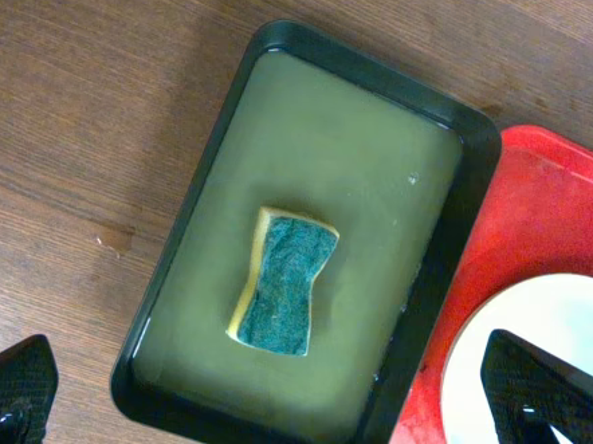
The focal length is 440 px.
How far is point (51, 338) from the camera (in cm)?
29.7
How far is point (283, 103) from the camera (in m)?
0.32
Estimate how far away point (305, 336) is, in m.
0.29
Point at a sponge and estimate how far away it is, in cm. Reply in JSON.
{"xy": [295, 240], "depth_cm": 29.0}
